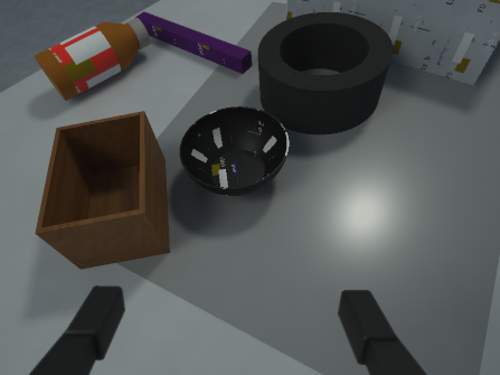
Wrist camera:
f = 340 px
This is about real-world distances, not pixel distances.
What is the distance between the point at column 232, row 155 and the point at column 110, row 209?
0.114 metres
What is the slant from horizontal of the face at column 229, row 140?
49°
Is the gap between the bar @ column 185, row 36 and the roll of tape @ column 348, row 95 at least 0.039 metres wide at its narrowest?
no
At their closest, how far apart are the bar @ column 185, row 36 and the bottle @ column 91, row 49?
0.021 metres
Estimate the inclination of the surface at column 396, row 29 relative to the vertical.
0°
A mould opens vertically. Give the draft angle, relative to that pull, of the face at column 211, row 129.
26°
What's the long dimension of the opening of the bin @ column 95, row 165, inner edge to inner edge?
0.088 metres
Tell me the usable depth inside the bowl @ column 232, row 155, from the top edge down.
0.032 metres
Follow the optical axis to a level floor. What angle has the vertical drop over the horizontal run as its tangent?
54°
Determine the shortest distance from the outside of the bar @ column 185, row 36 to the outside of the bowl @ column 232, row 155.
0.092 metres
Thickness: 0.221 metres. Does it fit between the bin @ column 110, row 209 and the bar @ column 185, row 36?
no
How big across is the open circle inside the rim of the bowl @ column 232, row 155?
0.083 metres
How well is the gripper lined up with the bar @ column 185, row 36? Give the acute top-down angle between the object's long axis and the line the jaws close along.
38°
